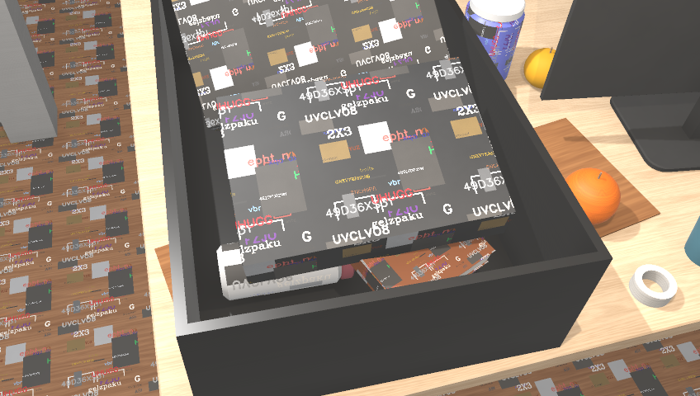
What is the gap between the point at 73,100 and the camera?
2.218 meters

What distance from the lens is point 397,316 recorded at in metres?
0.600

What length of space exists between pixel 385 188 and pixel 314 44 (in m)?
0.208

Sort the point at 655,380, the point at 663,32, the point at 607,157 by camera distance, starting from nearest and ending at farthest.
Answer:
the point at 663,32
the point at 607,157
the point at 655,380

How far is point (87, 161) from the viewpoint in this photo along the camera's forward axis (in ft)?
6.682

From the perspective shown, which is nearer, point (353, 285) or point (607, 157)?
point (353, 285)

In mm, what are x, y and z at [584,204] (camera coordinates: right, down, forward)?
(291, 8, 817)

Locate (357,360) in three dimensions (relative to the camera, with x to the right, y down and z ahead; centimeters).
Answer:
(0.8, 16.1, 64.9)

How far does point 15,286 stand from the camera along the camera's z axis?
1728mm

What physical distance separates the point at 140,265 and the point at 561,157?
4.080 feet

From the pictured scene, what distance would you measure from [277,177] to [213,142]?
268 millimetres

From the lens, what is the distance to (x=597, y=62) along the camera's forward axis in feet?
2.847

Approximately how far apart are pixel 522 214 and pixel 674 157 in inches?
12.96

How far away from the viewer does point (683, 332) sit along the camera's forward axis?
0.789 metres

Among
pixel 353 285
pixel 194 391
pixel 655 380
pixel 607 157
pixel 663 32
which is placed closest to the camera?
pixel 194 391

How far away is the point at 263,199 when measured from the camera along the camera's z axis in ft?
2.226

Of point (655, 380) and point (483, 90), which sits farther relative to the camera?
point (655, 380)

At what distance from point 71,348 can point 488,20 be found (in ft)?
4.185

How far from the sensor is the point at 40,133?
2.067 metres

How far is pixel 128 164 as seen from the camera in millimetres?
2037

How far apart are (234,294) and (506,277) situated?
30.0 centimetres

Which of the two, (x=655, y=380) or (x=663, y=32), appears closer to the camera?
(x=663, y=32)

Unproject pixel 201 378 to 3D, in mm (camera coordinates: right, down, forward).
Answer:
(-136, 165, 600)
